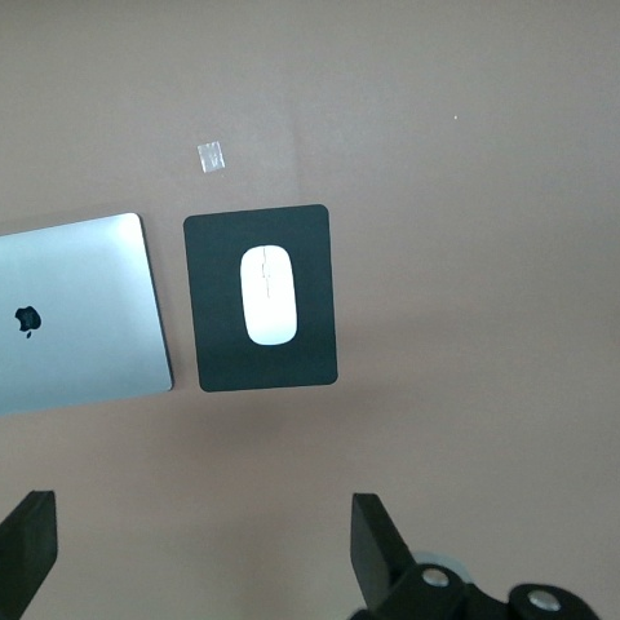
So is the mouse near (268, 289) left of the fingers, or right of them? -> right
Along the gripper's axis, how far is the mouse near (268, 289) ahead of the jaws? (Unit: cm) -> ~41.1 cm
